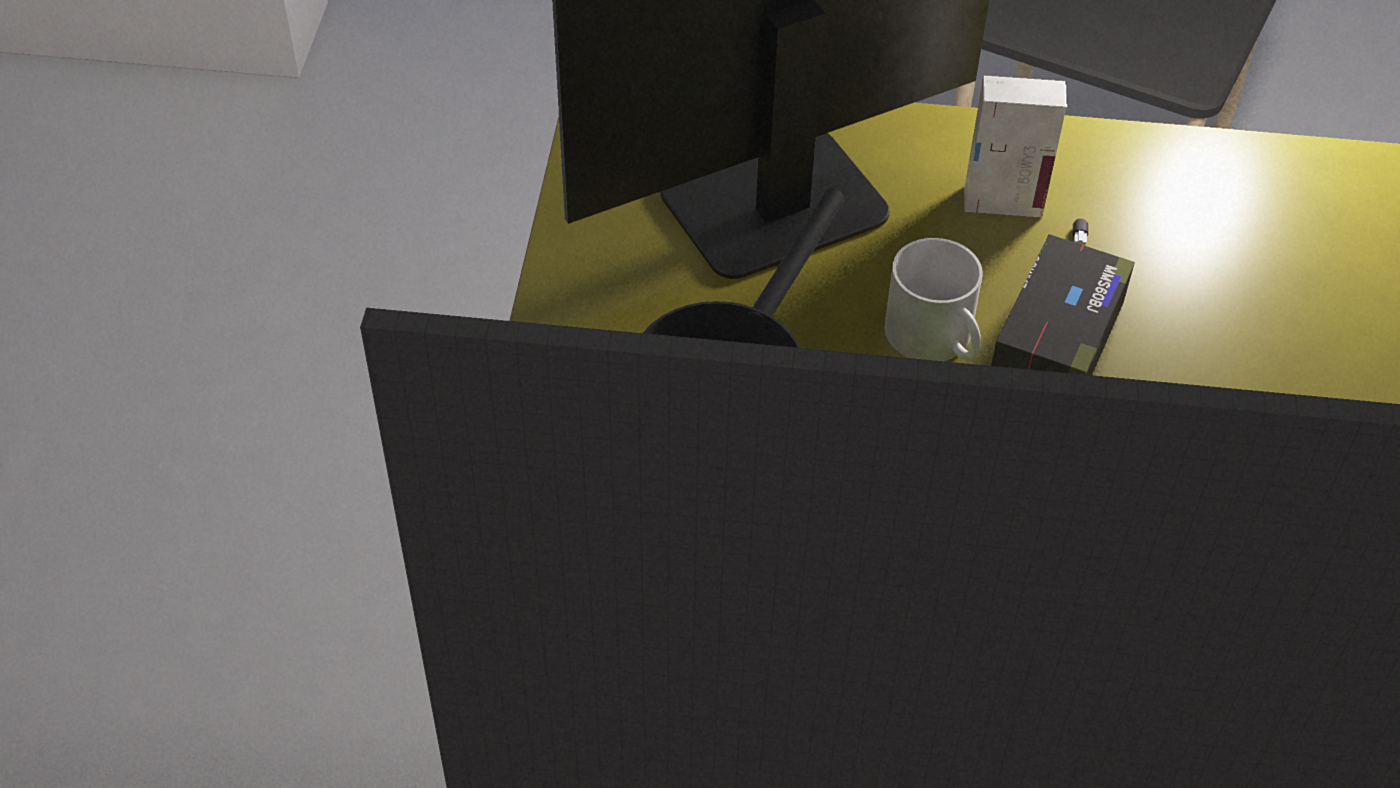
From this vantage point, how far off is the box at (1014, 145) (feet)? Leave out the unit.
Answer:
6.5
What's the camera depth reading for the plug at (1080, 231) (feet)? Leave out the unit.
Answer:
6.7
Tell me how far into the scene the monitor at (741, 104) sits, measured from the camera. I need it in feet. Leave out the unit.
Answer:
6.3
State how much farther from the camera the spot at pixel (546, 93) is than the spot at pixel (1106, 340). I need it in feet. Leave out the unit.
Answer:
5.4
